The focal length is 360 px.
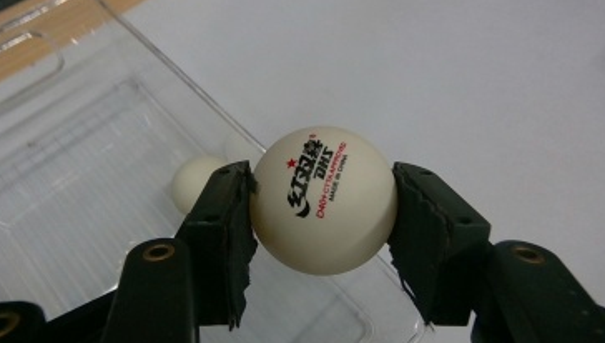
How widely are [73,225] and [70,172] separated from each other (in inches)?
1.50

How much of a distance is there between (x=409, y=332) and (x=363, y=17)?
0.811 feet

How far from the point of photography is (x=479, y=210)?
0.245 metres

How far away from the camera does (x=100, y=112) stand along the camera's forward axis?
253 millimetres

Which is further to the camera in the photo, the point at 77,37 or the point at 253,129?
the point at 77,37

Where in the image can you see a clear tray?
(60, 187)

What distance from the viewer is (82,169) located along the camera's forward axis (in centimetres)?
23.5

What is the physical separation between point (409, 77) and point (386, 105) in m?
0.035

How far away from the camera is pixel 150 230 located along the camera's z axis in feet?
0.724

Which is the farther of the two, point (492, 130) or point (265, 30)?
point (265, 30)

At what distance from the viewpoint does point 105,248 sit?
0.214m

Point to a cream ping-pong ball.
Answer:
(321, 202)

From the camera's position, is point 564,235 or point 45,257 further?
point 564,235

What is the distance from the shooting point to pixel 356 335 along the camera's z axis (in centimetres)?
20.5

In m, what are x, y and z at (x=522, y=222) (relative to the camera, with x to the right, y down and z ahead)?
(0.146, 0.034, 0.244)

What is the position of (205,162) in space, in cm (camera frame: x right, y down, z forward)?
(-5.4, -0.5, 19.9)

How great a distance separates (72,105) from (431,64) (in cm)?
27.7

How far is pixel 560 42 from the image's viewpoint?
1.038 ft

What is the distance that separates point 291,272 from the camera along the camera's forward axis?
0.712ft
